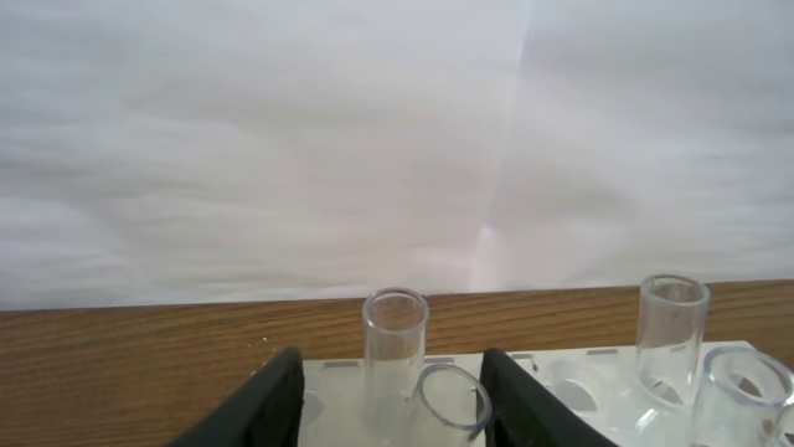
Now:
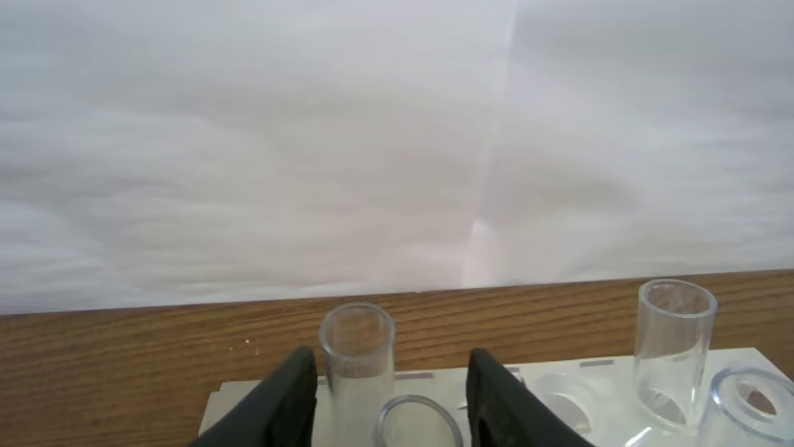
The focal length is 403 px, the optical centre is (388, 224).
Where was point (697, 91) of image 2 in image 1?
[693, 107]
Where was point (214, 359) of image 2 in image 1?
[233, 355]
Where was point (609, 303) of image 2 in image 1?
[611, 308]
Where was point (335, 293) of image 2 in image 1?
[348, 295]
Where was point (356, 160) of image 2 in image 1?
[373, 167]
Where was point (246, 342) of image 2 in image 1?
[263, 339]
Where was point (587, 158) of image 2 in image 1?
[589, 169]
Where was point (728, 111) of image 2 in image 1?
[722, 126]
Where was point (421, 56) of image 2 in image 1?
[436, 71]
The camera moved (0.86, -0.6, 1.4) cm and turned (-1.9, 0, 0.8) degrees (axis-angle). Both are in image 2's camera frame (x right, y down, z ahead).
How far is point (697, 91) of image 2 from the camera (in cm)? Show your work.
Same point in image 1: (693, 107)
Lens distortion: small
With the camera's turn undone = (693, 107) rotated by (1.9, 0, -0.8) degrees = (694, 88)
Disparity in x = 694 - 697 = -3 px, too small to triangulate
Depth by eye ≈ 24.8 cm
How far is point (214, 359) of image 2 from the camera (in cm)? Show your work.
Same point in image 1: (233, 355)
Lens distortion: small
With the camera's turn undone = (233, 355) rotated by (1.9, 0, -0.8) degrees = (236, 342)
Disparity in x = 236 - 214 = 22 px
Pixels from centre = 236 - 388 = -152 px
Depth = (focal length · move right - pixels from centre · move ahead) / disparity = (403 · 0.86 - (-152) · 1.4) / 22 = (346.58 - (-212.8)) / 22 = 559.38 / 22 = 25.4 cm
